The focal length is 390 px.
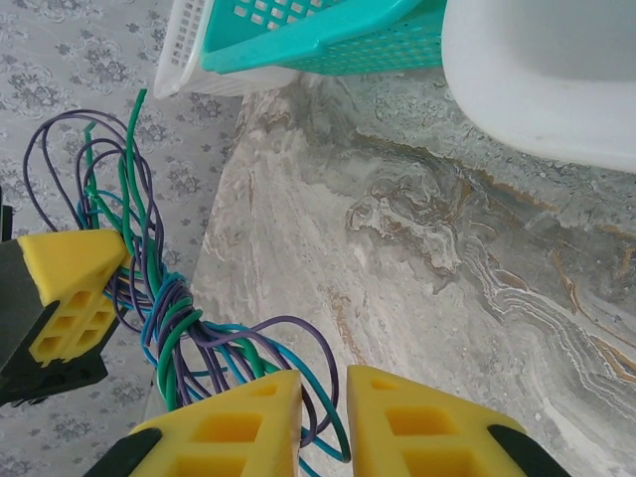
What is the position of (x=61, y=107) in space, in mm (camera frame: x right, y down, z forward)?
(-319, -162, 474)

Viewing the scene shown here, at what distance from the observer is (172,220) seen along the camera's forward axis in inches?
22.69

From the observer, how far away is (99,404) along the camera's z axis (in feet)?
1.94

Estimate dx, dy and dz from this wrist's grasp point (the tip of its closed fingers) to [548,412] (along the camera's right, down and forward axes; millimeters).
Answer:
(90, 34, 60)

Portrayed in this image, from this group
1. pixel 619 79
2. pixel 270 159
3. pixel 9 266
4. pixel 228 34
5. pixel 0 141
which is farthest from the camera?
pixel 0 141

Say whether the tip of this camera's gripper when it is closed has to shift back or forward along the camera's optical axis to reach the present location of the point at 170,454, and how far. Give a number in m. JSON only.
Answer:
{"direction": "back", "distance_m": 0.036}

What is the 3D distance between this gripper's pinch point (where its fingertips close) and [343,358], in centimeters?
17.2

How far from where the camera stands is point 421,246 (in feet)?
0.73

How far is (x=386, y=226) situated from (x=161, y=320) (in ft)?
0.50

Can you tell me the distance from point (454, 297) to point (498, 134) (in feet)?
0.44

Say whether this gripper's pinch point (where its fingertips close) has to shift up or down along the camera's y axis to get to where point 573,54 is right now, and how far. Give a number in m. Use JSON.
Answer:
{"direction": "up", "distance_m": 0.071}

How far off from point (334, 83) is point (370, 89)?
5.4 centimetres

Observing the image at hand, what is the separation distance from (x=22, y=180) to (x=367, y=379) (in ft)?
1.81

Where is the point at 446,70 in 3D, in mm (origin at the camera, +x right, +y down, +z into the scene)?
(29, -39, 89)

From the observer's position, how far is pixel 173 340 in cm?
13.3

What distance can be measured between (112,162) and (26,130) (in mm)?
97

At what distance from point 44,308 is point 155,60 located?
0.46 metres

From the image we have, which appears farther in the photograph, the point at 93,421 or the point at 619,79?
the point at 93,421

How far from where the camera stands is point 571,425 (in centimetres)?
14.6

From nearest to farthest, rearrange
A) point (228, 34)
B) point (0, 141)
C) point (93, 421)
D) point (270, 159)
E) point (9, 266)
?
1. point (9, 266)
2. point (228, 34)
3. point (270, 159)
4. point (0, 141)
5. point (93, 421)

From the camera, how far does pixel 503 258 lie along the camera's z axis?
0.18 m

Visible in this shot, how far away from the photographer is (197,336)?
0.14 m

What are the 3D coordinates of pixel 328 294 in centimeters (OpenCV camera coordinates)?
(0.7, 4.1, 28.5)

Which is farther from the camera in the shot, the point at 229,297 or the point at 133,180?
the point at 229,297

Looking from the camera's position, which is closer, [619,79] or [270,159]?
[619,79]

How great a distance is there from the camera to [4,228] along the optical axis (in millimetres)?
221

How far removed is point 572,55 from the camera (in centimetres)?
7.4
